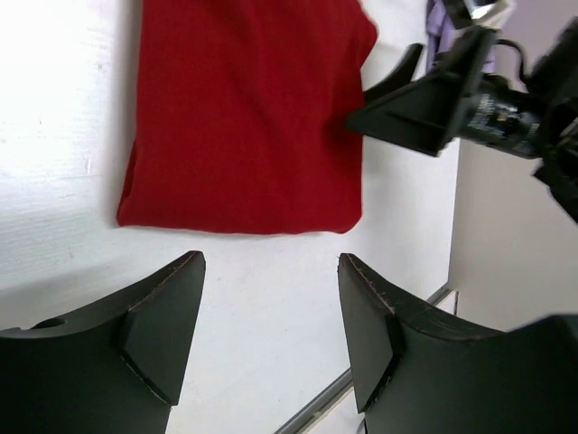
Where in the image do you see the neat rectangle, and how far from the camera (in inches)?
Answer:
(245, 108), 10.4in
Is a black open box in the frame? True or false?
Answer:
false
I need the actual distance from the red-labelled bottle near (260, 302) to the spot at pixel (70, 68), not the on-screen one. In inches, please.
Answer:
not visible
